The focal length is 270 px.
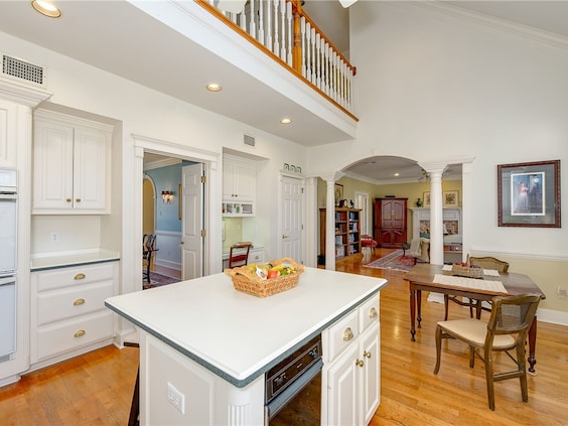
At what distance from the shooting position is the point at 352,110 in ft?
16.6

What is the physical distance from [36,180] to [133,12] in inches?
70.2

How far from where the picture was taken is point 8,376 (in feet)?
6.69

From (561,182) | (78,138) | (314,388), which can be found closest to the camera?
(314,388)

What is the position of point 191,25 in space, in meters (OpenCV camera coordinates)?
(-0.72, -1.46, 2.11)

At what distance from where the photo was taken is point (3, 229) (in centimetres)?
199

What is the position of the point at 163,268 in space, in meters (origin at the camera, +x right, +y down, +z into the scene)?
(-2.83, 1.30, 6.29)

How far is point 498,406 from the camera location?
6.73ft

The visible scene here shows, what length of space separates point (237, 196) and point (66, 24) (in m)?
2.93

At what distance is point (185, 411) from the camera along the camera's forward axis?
40.2 inches

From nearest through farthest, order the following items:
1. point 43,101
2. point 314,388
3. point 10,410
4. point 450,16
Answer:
1. point 314,388
2. point 10,410
3. point 43,101
4. point 450,16

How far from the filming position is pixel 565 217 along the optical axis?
11.8 feet

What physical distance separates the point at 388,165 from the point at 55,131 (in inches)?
309

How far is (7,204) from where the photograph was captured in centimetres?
202

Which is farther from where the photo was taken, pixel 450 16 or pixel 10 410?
pixel 450 16

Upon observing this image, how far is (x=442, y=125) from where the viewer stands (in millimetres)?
4341

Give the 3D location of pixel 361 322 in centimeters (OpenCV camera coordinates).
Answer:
(44, 63, 160)

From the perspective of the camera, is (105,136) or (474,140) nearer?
(105,136)

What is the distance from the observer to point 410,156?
15.0 feet

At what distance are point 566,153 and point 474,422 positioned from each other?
3.53 m

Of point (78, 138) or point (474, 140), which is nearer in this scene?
point (78, 138)

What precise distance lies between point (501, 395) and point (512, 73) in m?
3.98

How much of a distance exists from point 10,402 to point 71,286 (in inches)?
35.1
